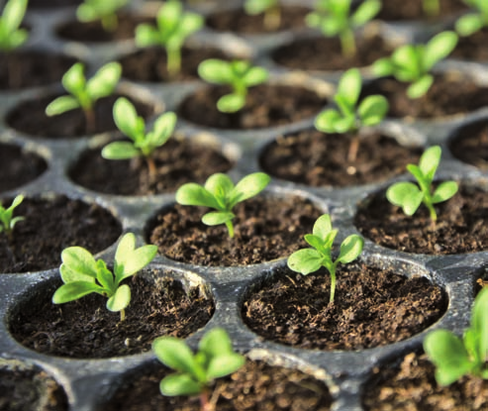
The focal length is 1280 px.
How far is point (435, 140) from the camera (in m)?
0.320
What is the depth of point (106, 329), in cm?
26.0
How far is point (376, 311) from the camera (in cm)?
25.8
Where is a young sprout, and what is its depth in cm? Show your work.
Location: (101, 275)
Edge pixels: (52, 295), (155, 254)
Size in the image = √((155 − 52)² + (295 − 254)²) = 111 px
True size ≈ 2.2 cm
Depth = focal length × true size / size in the image = 1280 × 2.2 / 111 = 25.4 cm
